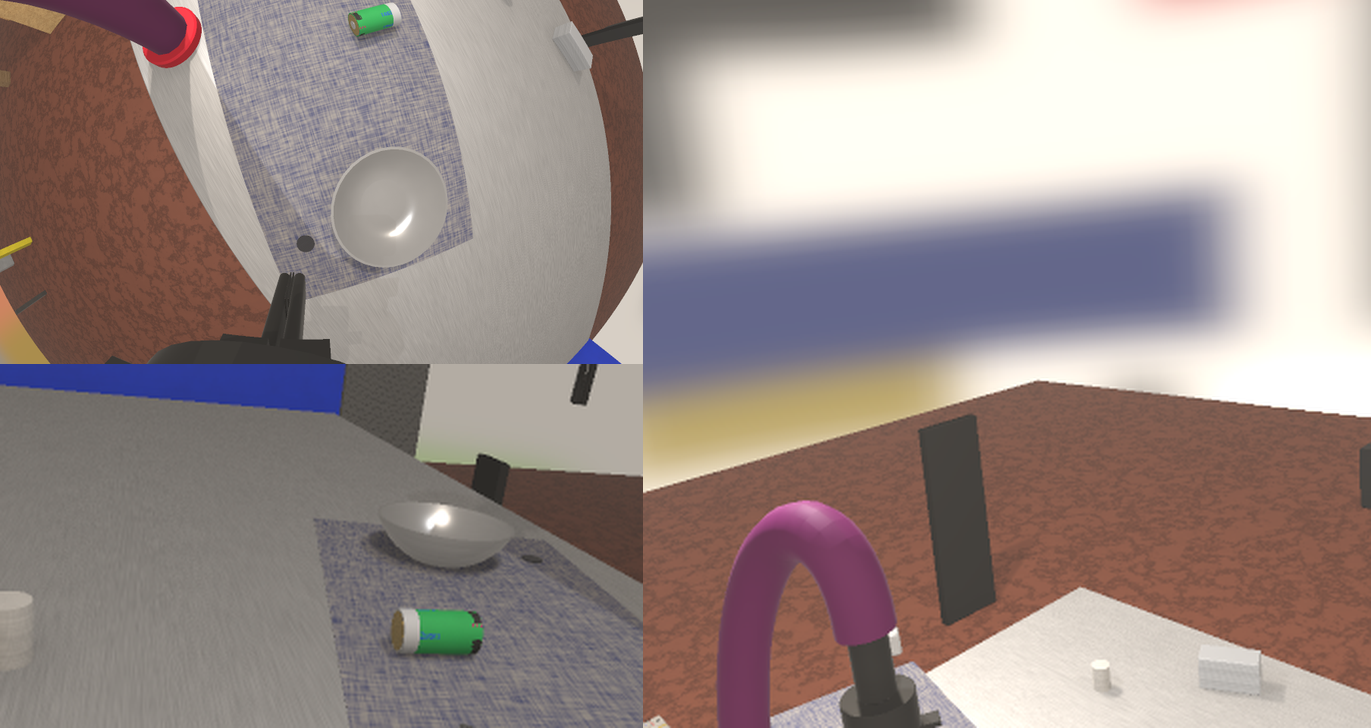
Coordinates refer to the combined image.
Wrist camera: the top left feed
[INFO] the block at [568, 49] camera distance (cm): 28
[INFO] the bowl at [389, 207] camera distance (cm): 32
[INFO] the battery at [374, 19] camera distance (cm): 25
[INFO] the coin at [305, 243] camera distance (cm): 32
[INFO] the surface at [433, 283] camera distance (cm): 34
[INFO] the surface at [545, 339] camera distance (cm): 41
